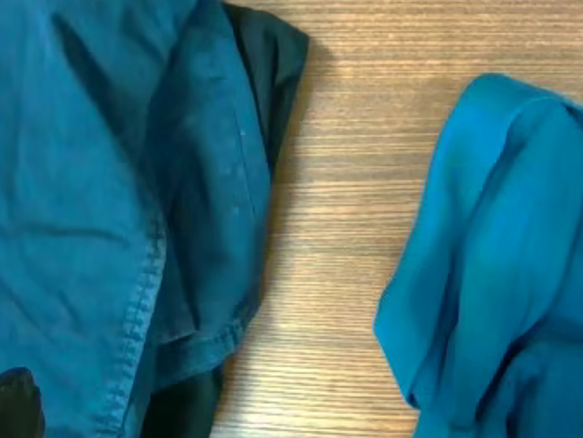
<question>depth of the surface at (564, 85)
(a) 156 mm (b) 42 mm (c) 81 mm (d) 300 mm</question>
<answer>d</answer>
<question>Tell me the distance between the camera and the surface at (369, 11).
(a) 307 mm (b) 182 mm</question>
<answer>a</answer>
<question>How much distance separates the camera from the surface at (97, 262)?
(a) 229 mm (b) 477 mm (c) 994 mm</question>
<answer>a</answer>
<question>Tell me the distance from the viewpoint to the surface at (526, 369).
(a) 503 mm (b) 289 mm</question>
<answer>b</answer>
